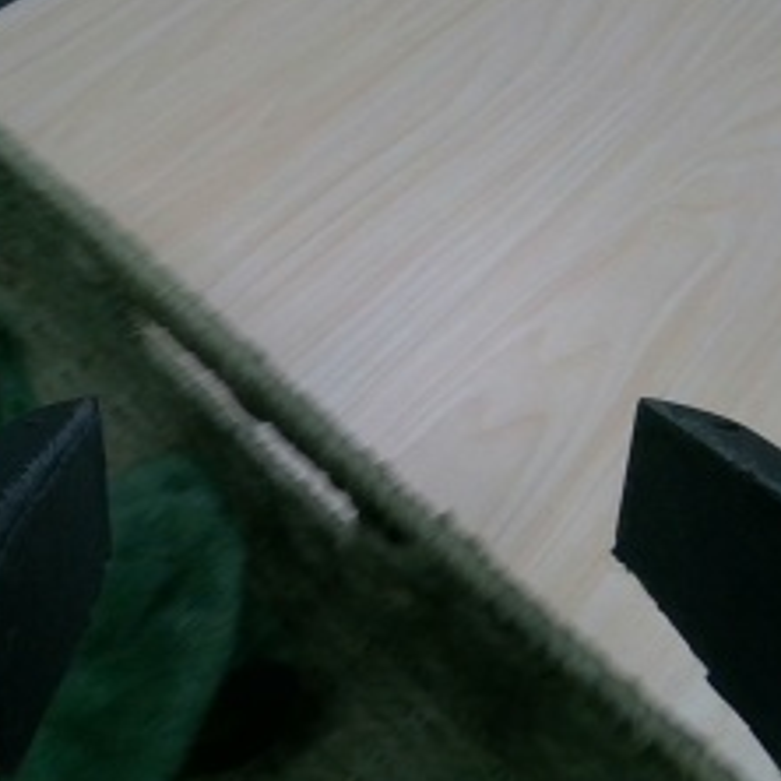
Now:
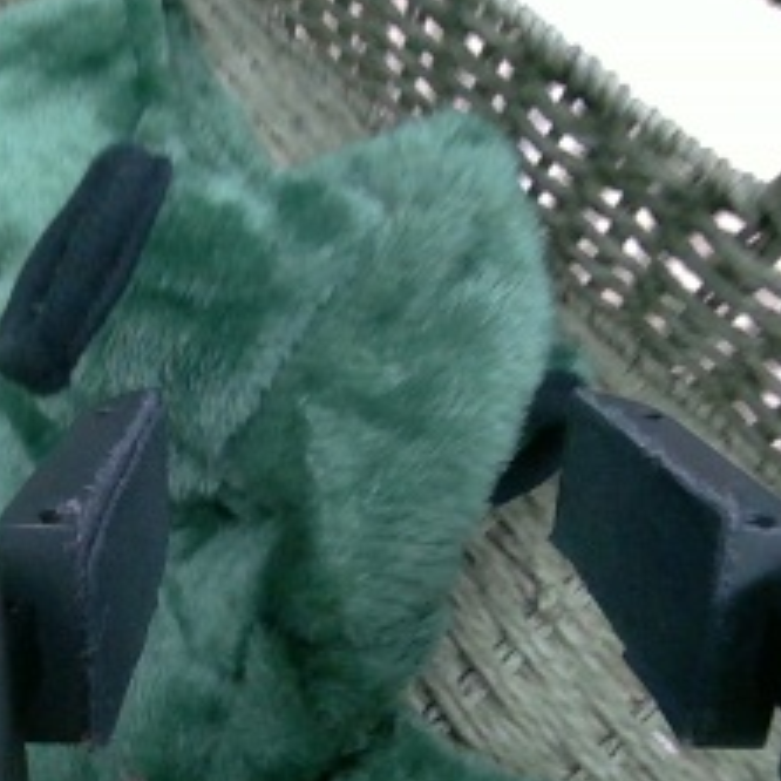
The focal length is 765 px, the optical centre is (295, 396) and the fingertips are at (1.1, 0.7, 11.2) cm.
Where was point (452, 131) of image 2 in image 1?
[163, 481]
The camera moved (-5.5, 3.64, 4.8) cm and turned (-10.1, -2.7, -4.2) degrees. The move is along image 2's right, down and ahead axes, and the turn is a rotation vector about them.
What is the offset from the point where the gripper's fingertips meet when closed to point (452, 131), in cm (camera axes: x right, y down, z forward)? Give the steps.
In image 1: (163, 481)
Lens distortion: small
Without the rotation = (163, 481) rotated by (10.1, 2.7, 4.2) degrees = (199, 337)
Parallax in x = 199 - 452 = -253 px
Pixels from centre = 199 - 295 = -96 px
Depth = (focal length × move right - pixels from centre × move ahead) / parallax = (765 × (-5.5) - (-96) × 4.8) / (-253) = (-4207.5 - (-460.8)) / (-253) = -3746.7 / (-253) = 14.8 cm
Right of the camera = (x - centre x) × depth / focal length = (452 - 295) × 14.8 / 765 = 3.0 cm
Down from the camera = (y - centre y) × depth / focal length = (131 - 396) × 14.8 / 765 = -5.1 cm
From the fingertips = (right, down, depth) - fingertips = (3.0, -5.1, 14.8) - (1.1, 0.7, 11.2) = (1.9, -5.8, 3.6) cm
Would the fingertips close on that exact spot? no
